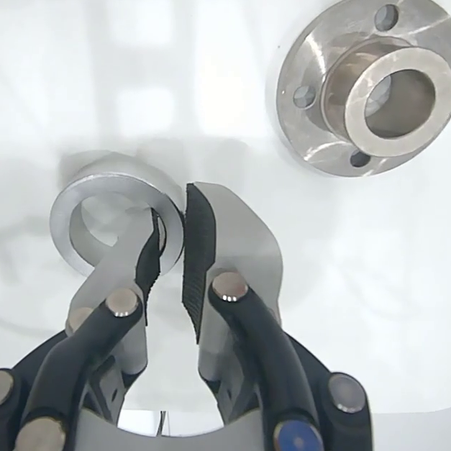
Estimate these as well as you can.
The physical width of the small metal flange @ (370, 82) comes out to 0.06 m.
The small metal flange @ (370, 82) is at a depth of 0.09 m.
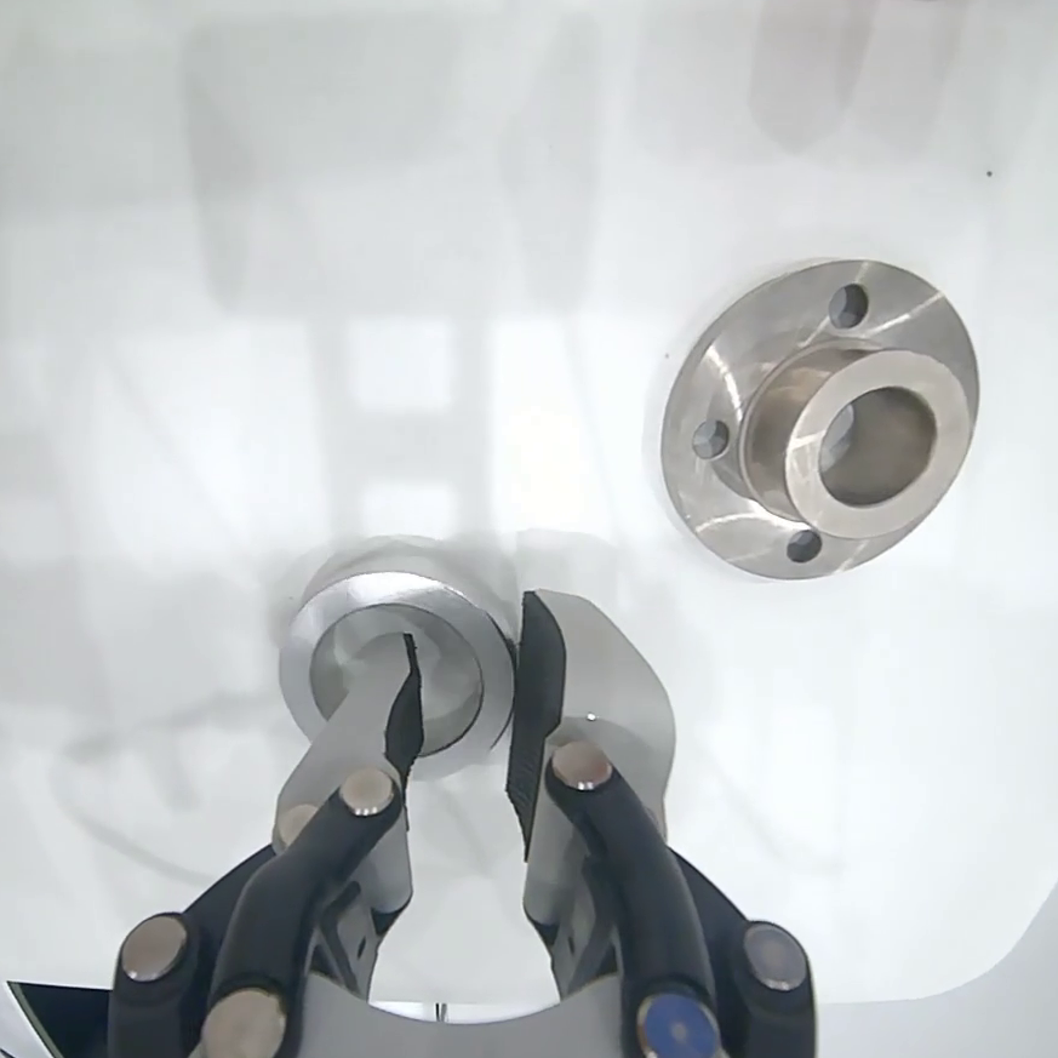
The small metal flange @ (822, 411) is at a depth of 0.09 m.
